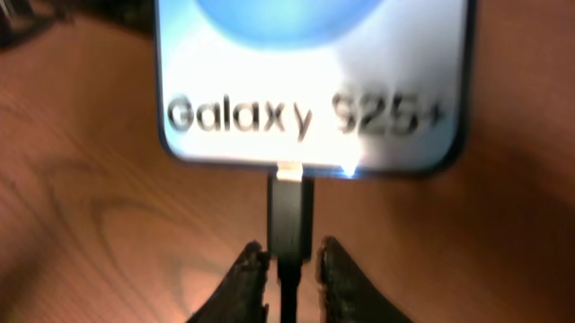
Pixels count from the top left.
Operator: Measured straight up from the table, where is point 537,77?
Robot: 0.0 inches
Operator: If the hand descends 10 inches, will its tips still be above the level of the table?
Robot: Nope
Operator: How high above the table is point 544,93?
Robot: 0.0 inches
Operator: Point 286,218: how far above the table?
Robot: 7.2 inches
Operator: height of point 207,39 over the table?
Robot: 8.6 inches
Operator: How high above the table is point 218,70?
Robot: 8.4 inches
